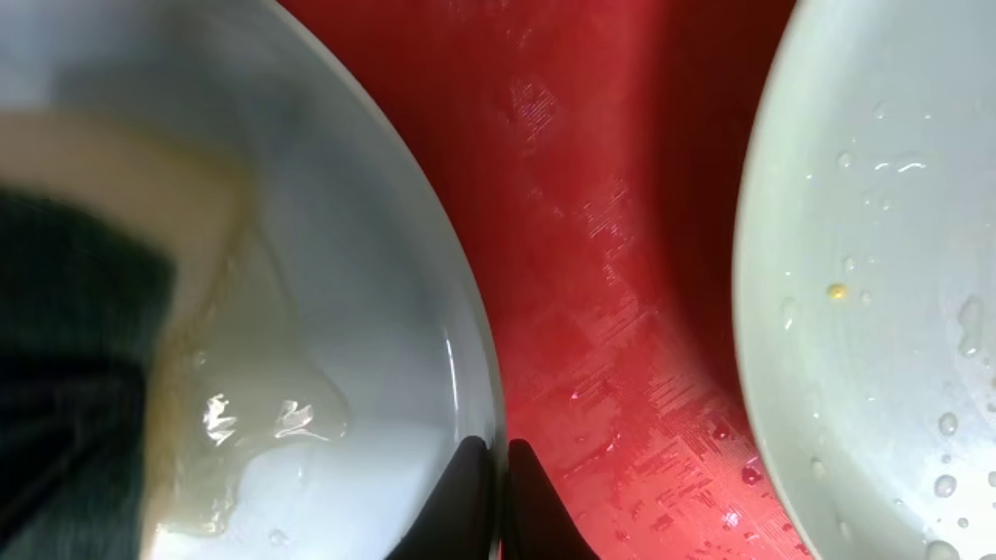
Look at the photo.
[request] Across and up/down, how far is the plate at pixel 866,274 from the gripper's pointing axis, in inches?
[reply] It's 2.6 inches to the right and 1.3 inches up in the gripper's frame.
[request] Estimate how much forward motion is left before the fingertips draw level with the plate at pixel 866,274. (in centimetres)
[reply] 1.1 centimetres in the pointing direction.
